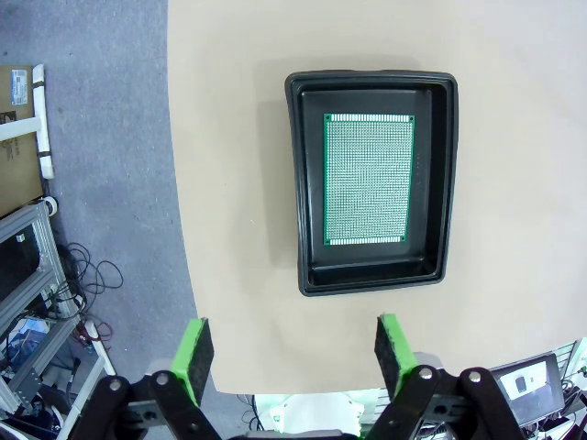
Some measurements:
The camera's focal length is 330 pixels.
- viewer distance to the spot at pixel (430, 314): 34.7 centimetres
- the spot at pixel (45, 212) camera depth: 107.9 centimetres
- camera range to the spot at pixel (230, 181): 28.5 centimetres
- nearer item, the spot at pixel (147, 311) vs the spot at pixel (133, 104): The spot at pixel (133, 104)
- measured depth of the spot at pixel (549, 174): 28.5 centimetres
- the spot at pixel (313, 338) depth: 35.3 centimetres
